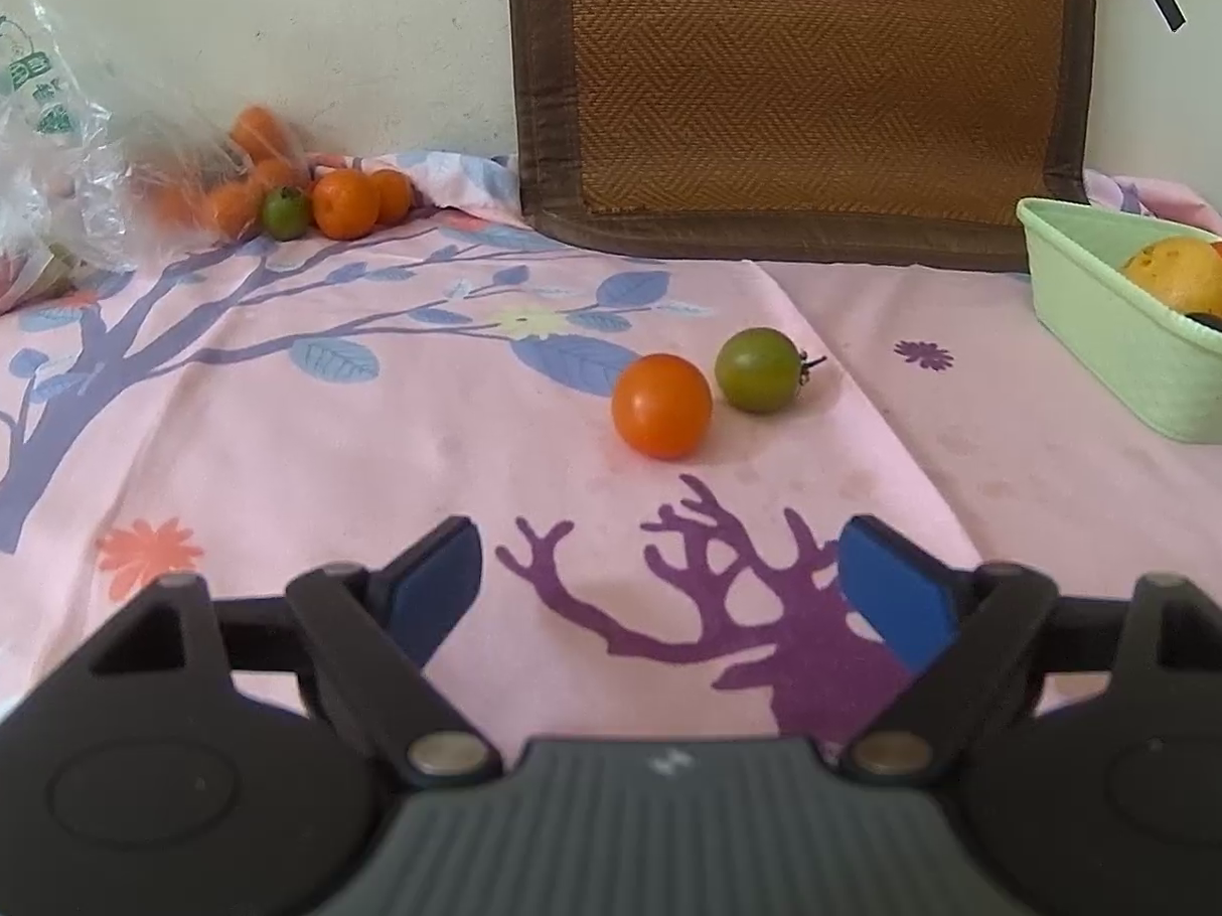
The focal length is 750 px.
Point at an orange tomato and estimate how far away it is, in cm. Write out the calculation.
Pixel: (660, 396)
Edges: (642, 452), (682, 358)
Apparent size = sqrt((682 - 642)^2 + (452 - 358)^2) = 102 px
Real size ≈ 3.0 cm
Distance from the camera = focal length * real size / apparent size = 750 * 3.0 / 102 = 22.1 cm
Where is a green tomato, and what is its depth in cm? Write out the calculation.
Pixel: (761, 368)
Edges: (761, 328), (761, 413)
Apparent size = 413 - 328 = 85 px
Real size ≈ 2.8 cm
Distance from the camera = focal length * real size / apparent size = 750 * 2.8 / 85 = 24.7 cm
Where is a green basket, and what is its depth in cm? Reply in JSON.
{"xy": [1197, 383], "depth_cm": 23.3}
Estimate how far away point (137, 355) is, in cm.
23.8
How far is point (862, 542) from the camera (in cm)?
13.0
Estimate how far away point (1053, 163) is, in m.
0.475
